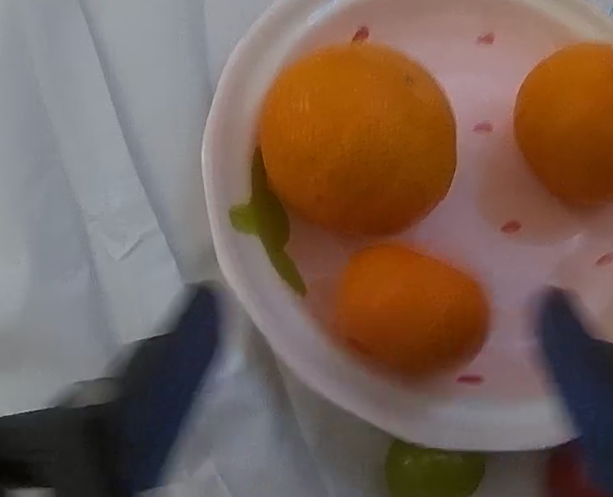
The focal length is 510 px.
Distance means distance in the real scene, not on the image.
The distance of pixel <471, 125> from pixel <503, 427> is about 11.8 centimetres.
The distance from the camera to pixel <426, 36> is 19.8 centimetres.
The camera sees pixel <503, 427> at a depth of 13.8 centimetres.
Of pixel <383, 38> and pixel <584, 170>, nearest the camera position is pixel <584, 170>.
